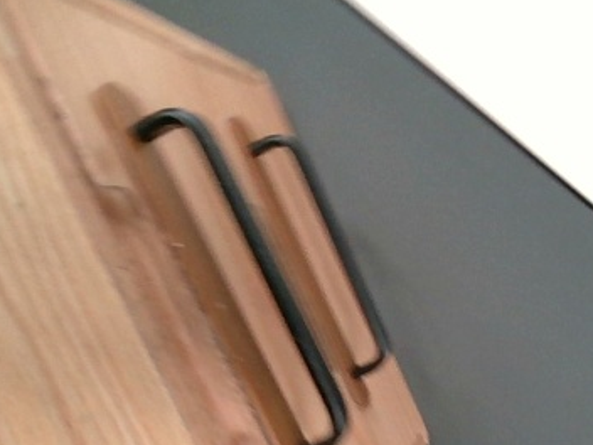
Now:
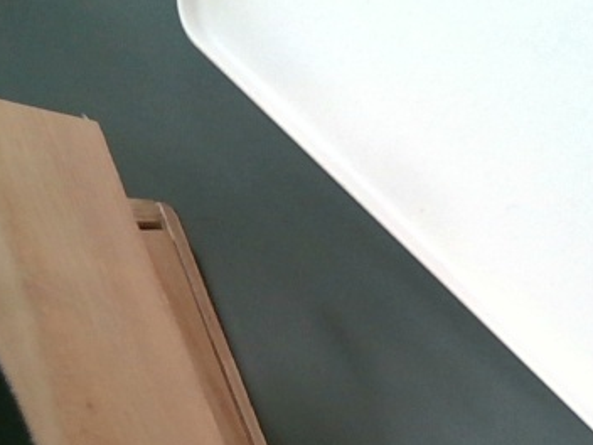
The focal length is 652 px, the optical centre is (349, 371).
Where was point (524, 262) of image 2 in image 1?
[537, 94]
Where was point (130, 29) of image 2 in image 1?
out of view
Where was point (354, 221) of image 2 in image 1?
[414, 75]
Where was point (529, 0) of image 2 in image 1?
out of view
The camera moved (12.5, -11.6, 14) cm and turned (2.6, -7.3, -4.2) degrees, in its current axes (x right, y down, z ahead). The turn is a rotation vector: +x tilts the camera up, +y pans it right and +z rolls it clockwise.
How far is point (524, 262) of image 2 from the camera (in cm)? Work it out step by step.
Match in image 1: (537, 94)
Lens distortion: small
Without the rotation = (537, 94) rotated by (-2.6, 7.3, 4.2) degrees = (646, 134)
Shift in y = 134 - 262 = -128 px
Pixels from centre = 134 - 371 = -237 px
Depth = (focal length · move down - pixels from centre · move ahead) / shift = (652 · (-11.6) - (-237) · 14) / (-128) = (-7563.2 - (-3318)) / (-128) = -4245.2 / (-128) = 33.2 cm
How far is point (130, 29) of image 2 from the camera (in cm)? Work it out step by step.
Match in image 1: out of view, so can't triangulate
Depth ≈ 38.0 cm
